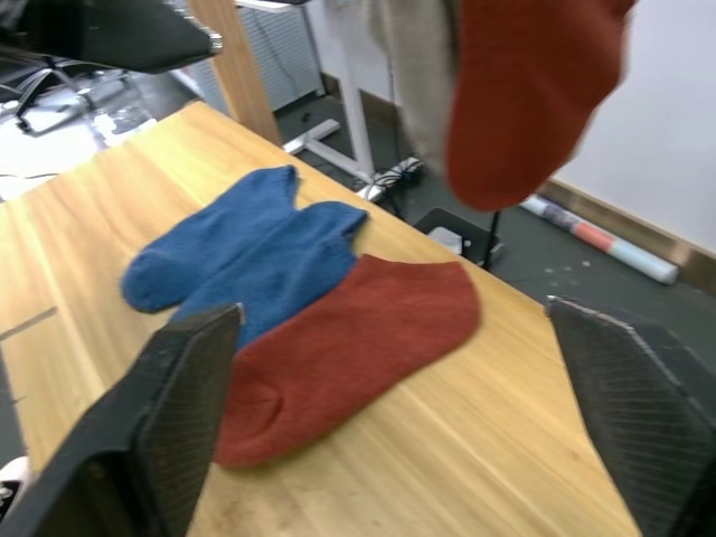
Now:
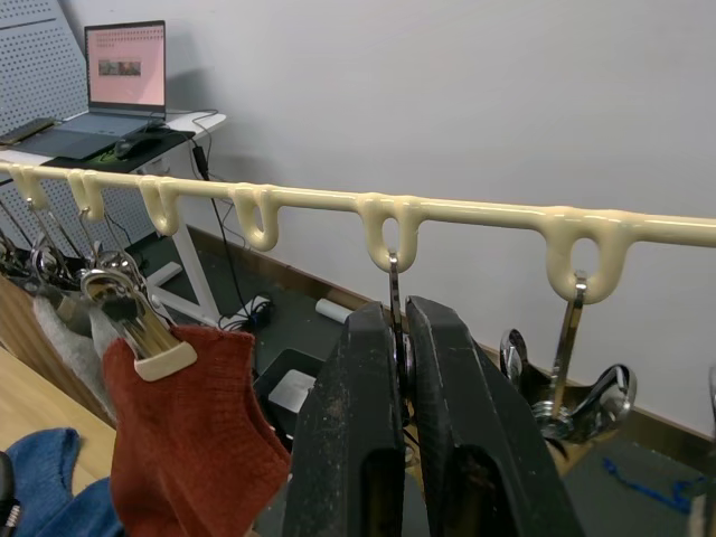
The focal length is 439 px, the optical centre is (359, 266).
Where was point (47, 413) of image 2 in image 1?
[267, 159]
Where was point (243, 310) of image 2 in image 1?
[397, 167]
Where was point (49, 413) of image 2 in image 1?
[269, 159]
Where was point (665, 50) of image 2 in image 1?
out of view
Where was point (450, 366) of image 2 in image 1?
on the gripper
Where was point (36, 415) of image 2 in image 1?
[259, 160]
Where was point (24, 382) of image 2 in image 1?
[246, 138]
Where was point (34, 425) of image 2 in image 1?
[258, 167]
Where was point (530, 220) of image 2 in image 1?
out of view
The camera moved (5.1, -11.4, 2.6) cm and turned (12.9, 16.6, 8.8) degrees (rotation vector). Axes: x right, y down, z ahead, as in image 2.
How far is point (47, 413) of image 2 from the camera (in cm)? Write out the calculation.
In image 1: (267, 159)
Lens distortion: small
With the camera's turn undone = (267, 159) rotated by (-12.9, -16.6, -8.8) degrees = (116, 281)
Disparity in y = 281 - 413 = -132 px
Pixels from centre = 281 - 266 = 15 px
Depth = (focal length * move down - pixels from centre * move ahead) / disparity = (439 * (-11.4) - 15 * 2.6) / (-132) = (-5004.6 - 39) / (-132) = -5043.6 / (-132) = 38.2 cm
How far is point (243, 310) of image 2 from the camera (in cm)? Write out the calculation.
In image 1: (397, 167)
Lens distortion: small
With the camera's turn undone = (397, 167) rotated by (-12.9, -16.6, -8.8) degrees = (261, 272)
Disparity in y = 272 - 310 = -38 px
Pixels from centre = 272 - 266 = 6 px
Depth = (focal length * move down - pixels from centre * move ahead) / disparity = (439 * (-11.4) - 6 * 2.6) / (-38) = (-5004.6 - 15.6) / (-38) = -5020.2 / (-38) = 132.1 cm
